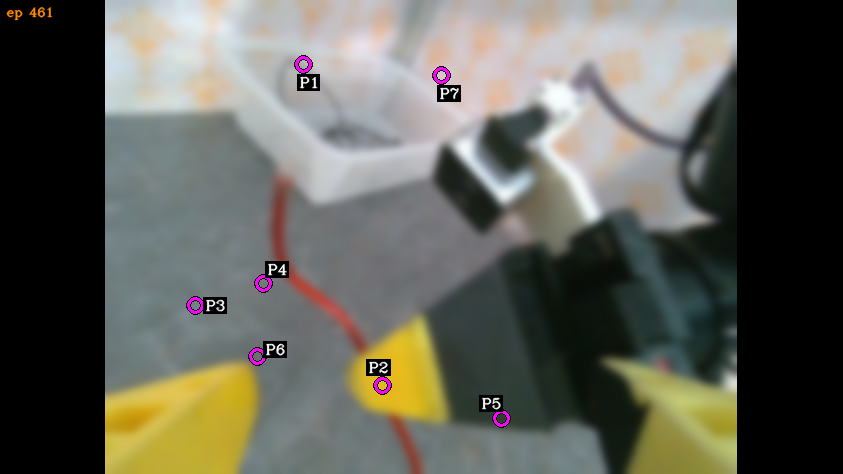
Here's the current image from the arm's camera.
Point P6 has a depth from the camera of 31.8 centimetres.
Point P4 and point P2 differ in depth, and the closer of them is point P2.
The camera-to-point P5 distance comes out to 11.9 centimetres.
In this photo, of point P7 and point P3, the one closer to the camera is point P3.
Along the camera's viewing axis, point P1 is 58.5 centimetres out.
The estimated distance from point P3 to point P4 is 6.2 centimetres.
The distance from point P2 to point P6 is 22.4 centimetres.
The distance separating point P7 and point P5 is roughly 68.9 centimetres.
